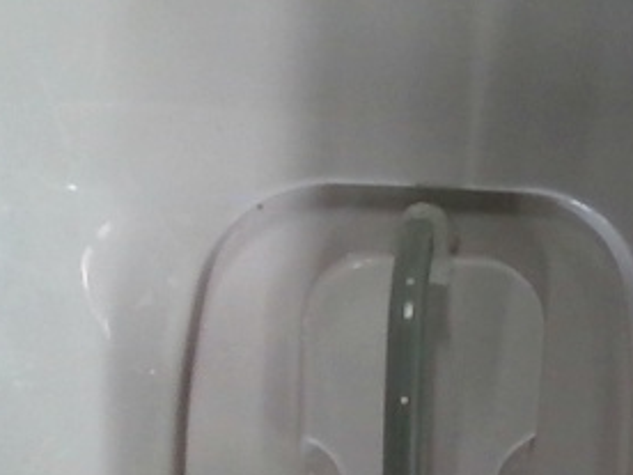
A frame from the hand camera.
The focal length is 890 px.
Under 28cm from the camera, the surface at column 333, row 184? Yes.
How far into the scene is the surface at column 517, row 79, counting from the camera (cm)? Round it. 18
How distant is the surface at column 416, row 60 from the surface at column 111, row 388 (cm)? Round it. 9
